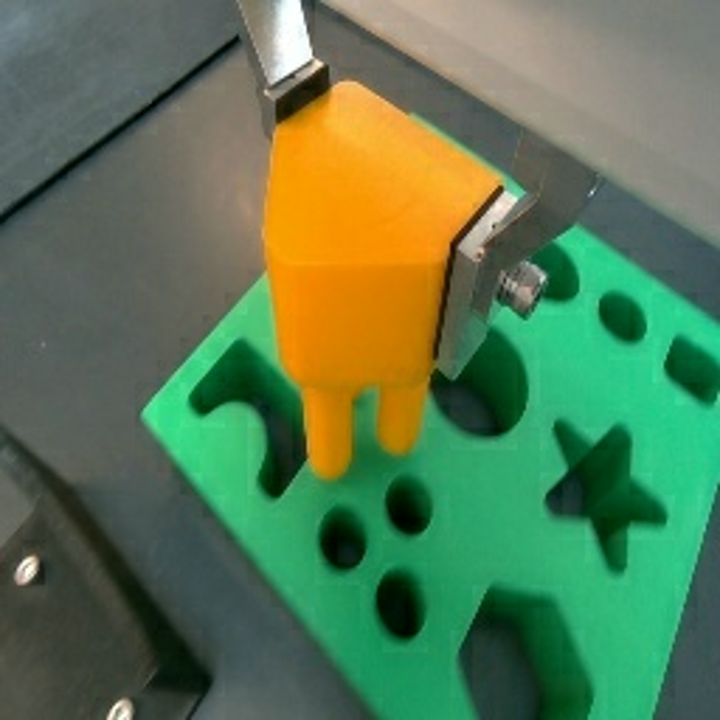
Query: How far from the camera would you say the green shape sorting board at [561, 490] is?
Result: 10 in.
